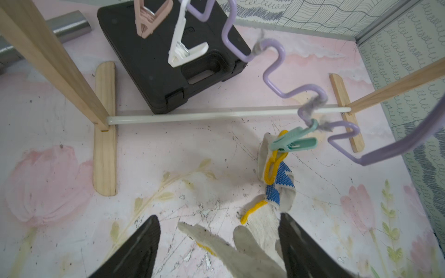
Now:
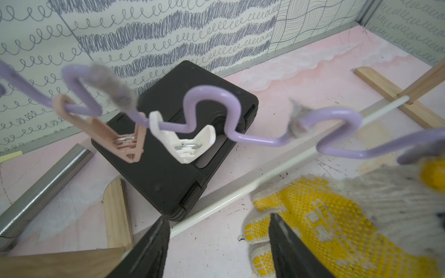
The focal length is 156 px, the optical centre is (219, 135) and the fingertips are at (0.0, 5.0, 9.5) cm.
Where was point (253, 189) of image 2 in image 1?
[220, 117]
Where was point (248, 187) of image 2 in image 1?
[217, 114]
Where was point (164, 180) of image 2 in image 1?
[157, 75]
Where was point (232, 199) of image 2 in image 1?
[203, 116]
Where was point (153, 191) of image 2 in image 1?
[147, 78]
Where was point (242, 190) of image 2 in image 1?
[212, 114]
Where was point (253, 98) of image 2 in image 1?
[248, 50]
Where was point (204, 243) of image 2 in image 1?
[171, 138]
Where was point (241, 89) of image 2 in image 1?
[242, 38]
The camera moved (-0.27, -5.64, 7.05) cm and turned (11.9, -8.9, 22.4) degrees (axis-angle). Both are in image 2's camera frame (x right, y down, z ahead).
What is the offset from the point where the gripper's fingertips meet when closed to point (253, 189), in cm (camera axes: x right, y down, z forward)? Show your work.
Same point in image 1: (220, 117)
Lens distortion: small, but non-square pixels can throw off triangulation
Estimated depth ≈ 24.5 cm
Right of the camera ≈ 5.4 cm
Down from the camera ≈ 8.0 cm
From the fingertips = (right, down, depth) - fingertips = (5.4, 8.0, 24.5) - (0.0, 5.0, 9.5) = (5.4, 3.0, 15.0) cm
Would the fingertips close on that exact spot? no
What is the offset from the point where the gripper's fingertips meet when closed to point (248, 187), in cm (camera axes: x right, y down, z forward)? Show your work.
Same point in image 1: (217, 114)
Lens distortion: small, but non-square pixels can throw off triangulation
Estimated depth ≈ 24.3 cm
Right of the camera ≈ 4.6 cm
Down from the camera ≈ 7.6 cm
From the fingertips = (right, down, depth) - fingertips = (4.6, 7.6, 24.3) - (0.0, 5.0, 9.5) = (4.6, 2.6, 14.8) cm
Would the fingertips close on that exact spot? no
